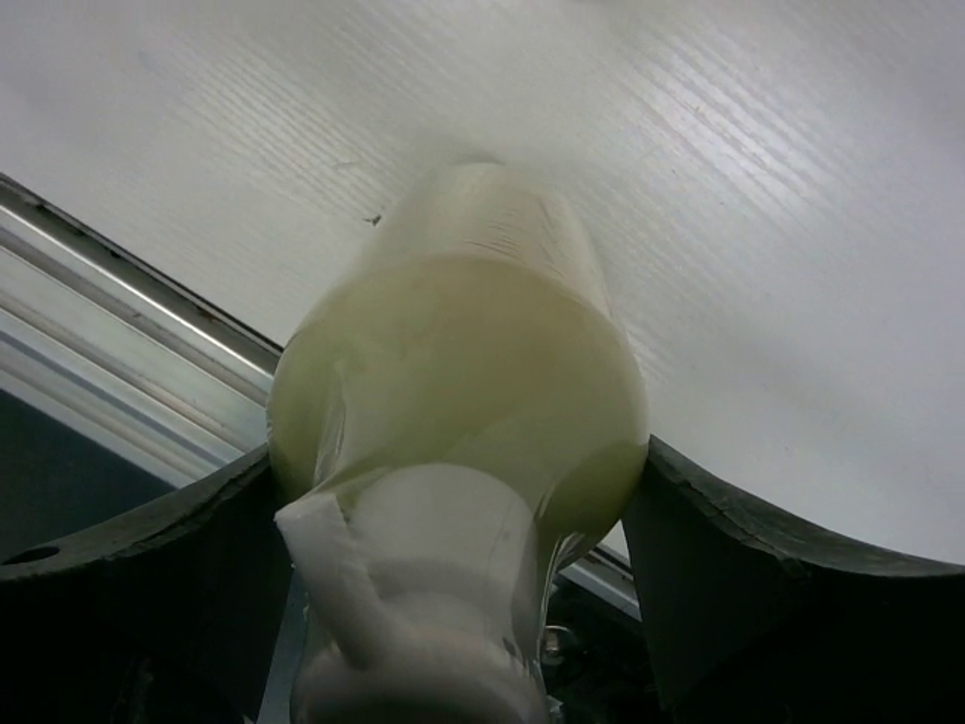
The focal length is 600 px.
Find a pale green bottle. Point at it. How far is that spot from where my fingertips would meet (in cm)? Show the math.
Where the fingertips would meet: pixel (464, 443), depth: about 14.9 cm
Pale green bottle: pixel (468, 347), depth: about 11.0 cm
Ahead = object depth - fingertip depth = 11.0 - 14.9 = -3.9 cm
Right of the fingertips: about 0.2 cm
Down from the fingertips: about -2.3 cm
Distance = sqrt(ahead^2 + right^2 + down^2) = sqrt((-3.9)^2 + 0.2^2 + (-2.3)^2) = 4.5 cm
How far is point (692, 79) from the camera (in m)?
0.21
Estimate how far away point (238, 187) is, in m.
0.24
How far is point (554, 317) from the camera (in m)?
0.12
